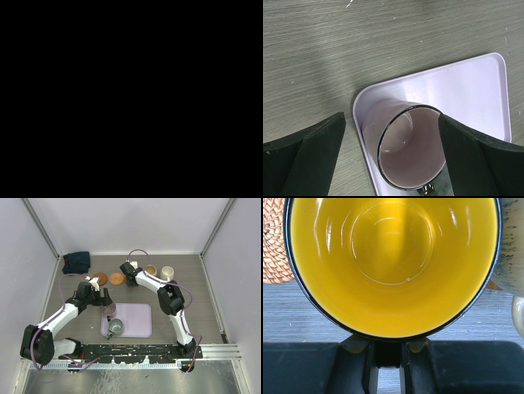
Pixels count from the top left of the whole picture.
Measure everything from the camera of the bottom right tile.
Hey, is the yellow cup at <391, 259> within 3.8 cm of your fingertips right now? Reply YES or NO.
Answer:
NO
